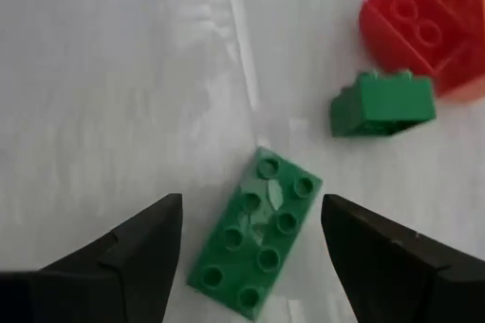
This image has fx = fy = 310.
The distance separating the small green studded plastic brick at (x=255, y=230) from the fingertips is 2.3 centimetres.
